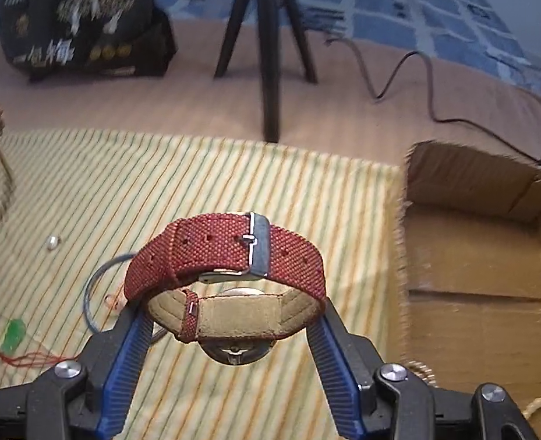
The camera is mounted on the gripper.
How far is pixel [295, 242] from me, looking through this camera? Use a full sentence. The depth at pixel [295, 242] is 102 mm.
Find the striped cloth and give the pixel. [223, 176]
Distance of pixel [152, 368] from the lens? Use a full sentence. Looking through the camera, pixel [152, 368] is about 203 mm away.
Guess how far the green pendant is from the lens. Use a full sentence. From the viewpoint of this photo, the green pendant is 201 mm away.
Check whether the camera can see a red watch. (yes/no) Yes
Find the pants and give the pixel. I don't see the pants anywhere in the frame.
